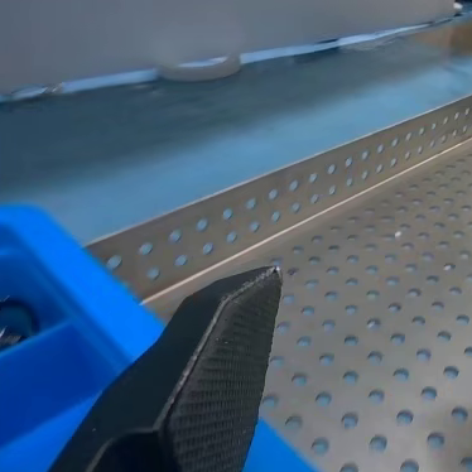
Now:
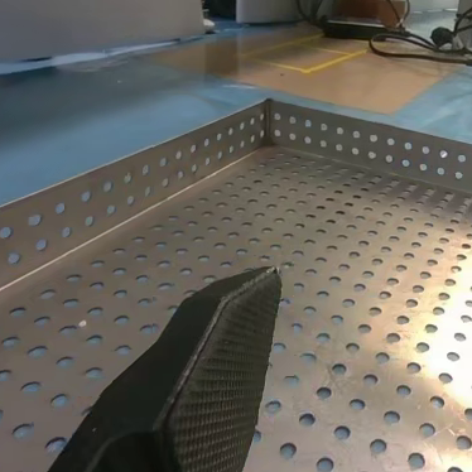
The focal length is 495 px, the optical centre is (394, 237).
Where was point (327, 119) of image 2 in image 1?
out of view
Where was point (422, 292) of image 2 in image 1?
out of view
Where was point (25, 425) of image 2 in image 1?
[372, 293]
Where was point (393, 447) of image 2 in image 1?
out of view
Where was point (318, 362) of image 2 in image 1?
out of view
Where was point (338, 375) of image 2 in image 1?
out of view
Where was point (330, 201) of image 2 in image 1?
out of view
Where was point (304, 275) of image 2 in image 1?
out of view
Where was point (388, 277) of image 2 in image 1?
out of view
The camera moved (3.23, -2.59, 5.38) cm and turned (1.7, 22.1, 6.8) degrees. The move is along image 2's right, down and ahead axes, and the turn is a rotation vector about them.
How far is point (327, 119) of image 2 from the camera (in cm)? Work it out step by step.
In image 1: out of view, so can't triangulate
Depth by eye: about 40.7 cm
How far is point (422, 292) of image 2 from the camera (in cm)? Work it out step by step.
In image 1: out of view, so can't triangulate
Depth by eye: about 27.3 cm
